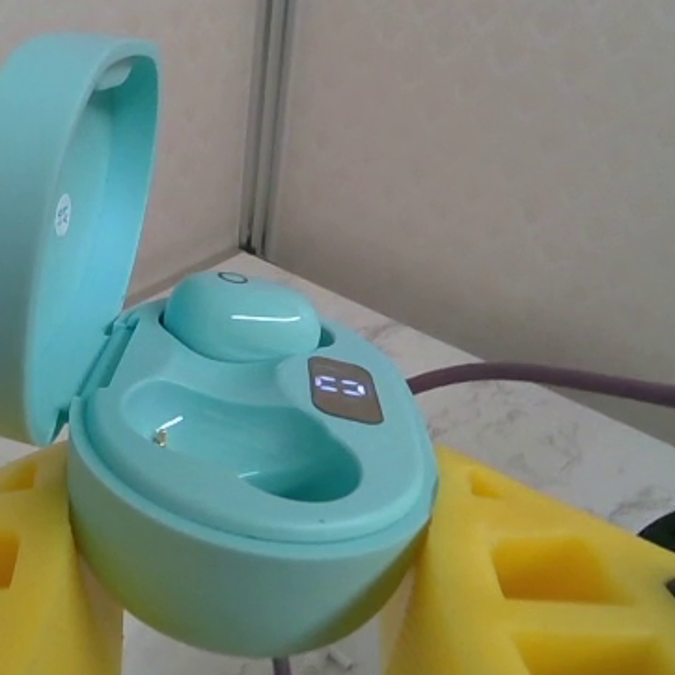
(1) Give me the range from the camera to the lid at [30, 248]. (in m) A rough figure will do. Format: JSON
Solution: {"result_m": 0.06}
(2) Give me the range from the camera to the rounded glossy teal earbud at [230, 317]. (in m) A rough figure will do. Format: JSON
Solution: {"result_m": 0.09}
(3) Give me the range from the camera to the teal charging case at [250, 444]. (in m) A rough figure will do. Format: JSON
Solution: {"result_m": 0.08}
(4) The rounded glossy teal earbud at [230, 317] length in m? A rough figure will do. Format: JSON
Solution: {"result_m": 0.02}
